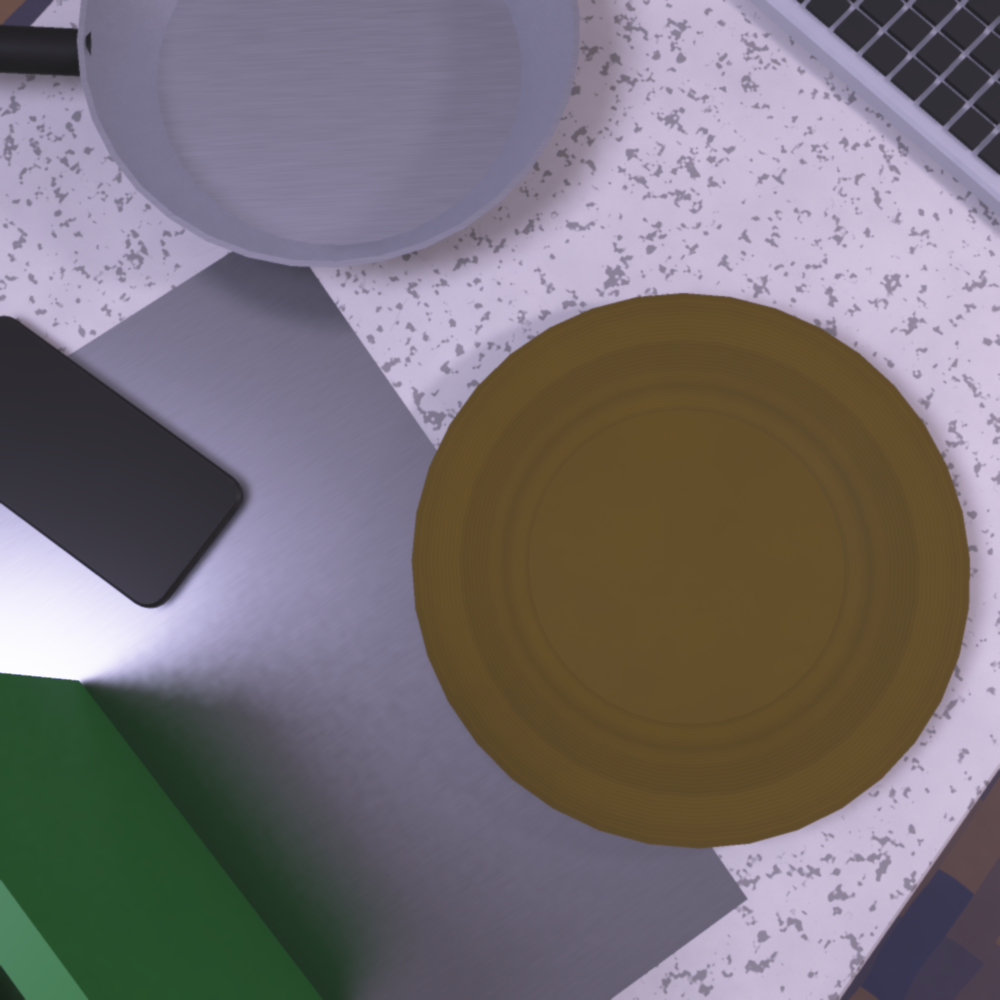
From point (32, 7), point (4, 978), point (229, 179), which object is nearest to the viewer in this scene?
point (4, 978)

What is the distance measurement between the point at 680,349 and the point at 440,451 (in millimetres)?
126

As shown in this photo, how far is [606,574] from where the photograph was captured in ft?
1.958

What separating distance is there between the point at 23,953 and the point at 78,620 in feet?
0.837

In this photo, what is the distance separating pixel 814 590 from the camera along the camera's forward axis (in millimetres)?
596

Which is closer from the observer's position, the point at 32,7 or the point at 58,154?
the point at 58,154

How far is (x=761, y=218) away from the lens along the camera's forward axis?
63.2 centimetres

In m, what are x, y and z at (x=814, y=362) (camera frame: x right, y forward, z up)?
(0.151, 0.604, 0.066)

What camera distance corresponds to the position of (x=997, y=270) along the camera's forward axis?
2.060 feet

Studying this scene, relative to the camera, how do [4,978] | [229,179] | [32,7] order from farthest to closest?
[32,7], [229,179], [4,978]

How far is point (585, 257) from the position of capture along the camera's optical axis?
0.629 metres

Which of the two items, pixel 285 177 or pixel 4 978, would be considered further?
pixel 285 177

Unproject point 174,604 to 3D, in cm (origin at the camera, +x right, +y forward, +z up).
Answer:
(-15.5, 59.8, -5.0)

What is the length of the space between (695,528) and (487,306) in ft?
0.492

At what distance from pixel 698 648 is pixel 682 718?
33 millimetres

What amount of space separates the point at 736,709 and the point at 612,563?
8.9 centimetres

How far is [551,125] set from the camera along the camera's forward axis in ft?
1.944

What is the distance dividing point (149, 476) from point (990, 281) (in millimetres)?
424

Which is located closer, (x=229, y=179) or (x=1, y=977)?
(x=1, y=977)

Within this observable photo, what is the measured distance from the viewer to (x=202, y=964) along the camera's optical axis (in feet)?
1.516

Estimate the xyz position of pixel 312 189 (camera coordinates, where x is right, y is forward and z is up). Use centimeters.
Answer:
(-9.4, 63.0, 15.5)

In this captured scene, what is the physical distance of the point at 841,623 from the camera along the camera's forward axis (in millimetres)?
592

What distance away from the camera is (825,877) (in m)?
0.577
